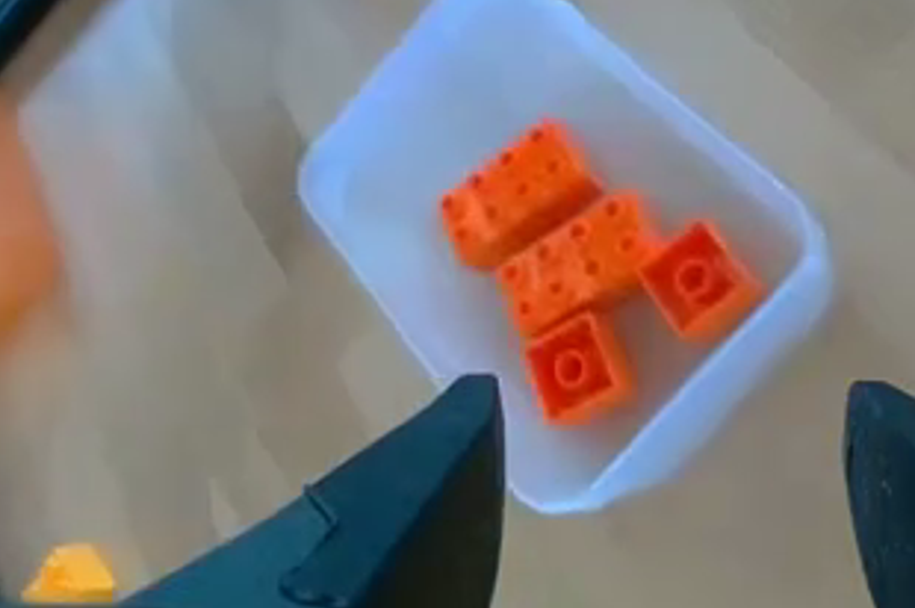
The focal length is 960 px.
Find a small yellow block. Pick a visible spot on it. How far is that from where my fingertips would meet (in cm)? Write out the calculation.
Where the fingertips would meet: at (680, 426), depth ~ 11.0 cm
Small yellow block: at (63, 574), depth ~ 46.0 cm
Ahead = object depth - fingertip depth = 46.0 - 11.0 = 35.0 cm
Right of the fingertips ~ -26.6 cm
Down from the fingertips ~ 13.4 cm
Total distance = sqrt(ahead**2 + right**2 + down**2) = sqrt(35.0**2 + (-26.6)**2 + 13.4**2) = 46.0 cm
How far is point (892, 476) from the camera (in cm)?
9.1
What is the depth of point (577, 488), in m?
0.355
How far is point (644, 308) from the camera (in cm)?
36.7
